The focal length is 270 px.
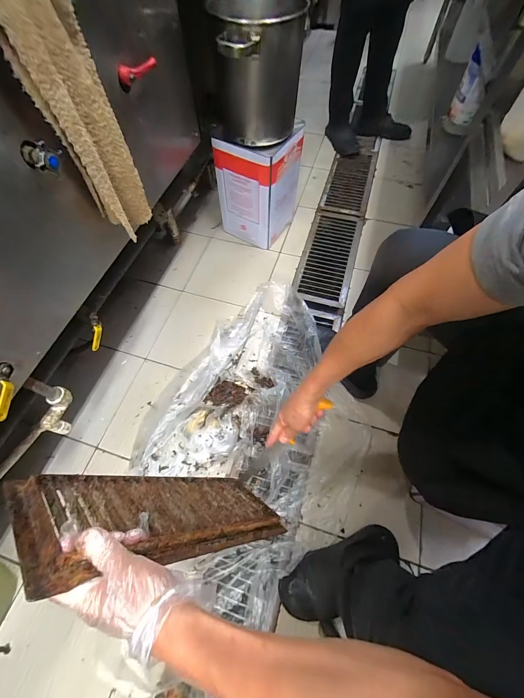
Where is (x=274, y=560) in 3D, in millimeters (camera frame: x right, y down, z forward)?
(30, 519, 656)

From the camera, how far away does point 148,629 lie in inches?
9.65

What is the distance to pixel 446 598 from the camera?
31.9 centimetres

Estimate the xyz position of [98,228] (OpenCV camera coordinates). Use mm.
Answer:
(-333, -243, 556)

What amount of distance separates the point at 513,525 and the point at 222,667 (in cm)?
36.8

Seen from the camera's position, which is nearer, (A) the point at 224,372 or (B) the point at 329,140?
(A) the point at 224,372

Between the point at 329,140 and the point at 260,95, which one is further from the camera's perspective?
the point at 329,140

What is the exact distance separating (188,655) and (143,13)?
111.8 cm

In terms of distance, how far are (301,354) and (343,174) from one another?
3.490 feet

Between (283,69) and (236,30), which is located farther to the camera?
(283,69)

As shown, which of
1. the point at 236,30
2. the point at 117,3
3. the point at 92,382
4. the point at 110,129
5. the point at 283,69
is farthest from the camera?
the point at 92,382

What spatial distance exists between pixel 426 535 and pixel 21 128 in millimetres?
1175

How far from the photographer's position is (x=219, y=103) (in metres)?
0.86

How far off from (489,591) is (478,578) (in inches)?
0.52

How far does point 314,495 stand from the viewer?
0.72 meters

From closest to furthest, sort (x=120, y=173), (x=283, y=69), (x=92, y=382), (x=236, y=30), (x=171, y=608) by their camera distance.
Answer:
1. (x=171, y=608)
2. (x=120, y=173)
3. (x=236, y=30)
4. (x=283, y=69)
5. (x=92, y=382)

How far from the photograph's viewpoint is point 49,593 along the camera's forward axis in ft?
0.83

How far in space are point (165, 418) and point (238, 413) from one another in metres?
0.21

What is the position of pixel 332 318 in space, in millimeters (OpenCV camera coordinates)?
(253, -107, 1002)

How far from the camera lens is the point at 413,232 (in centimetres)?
47.1

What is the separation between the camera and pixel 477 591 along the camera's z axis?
1.034ft

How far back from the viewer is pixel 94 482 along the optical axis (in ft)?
1.43

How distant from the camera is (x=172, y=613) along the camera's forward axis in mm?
257
